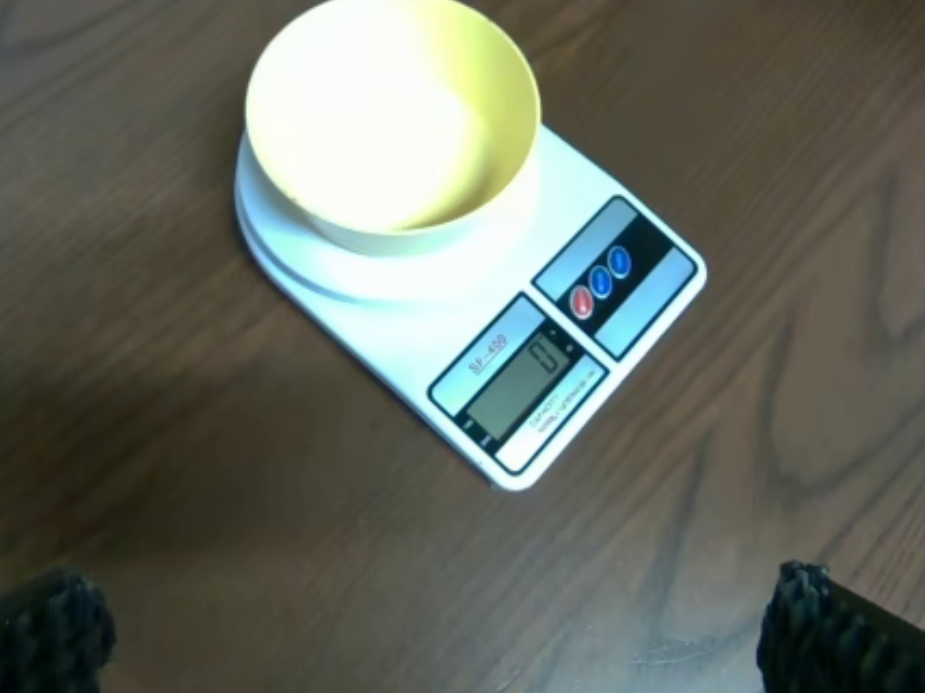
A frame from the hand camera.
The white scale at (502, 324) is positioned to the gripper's right.
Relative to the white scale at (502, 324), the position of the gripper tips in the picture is lower.
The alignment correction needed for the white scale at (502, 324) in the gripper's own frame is 2.7 cm to the right and 5.2 cm down.
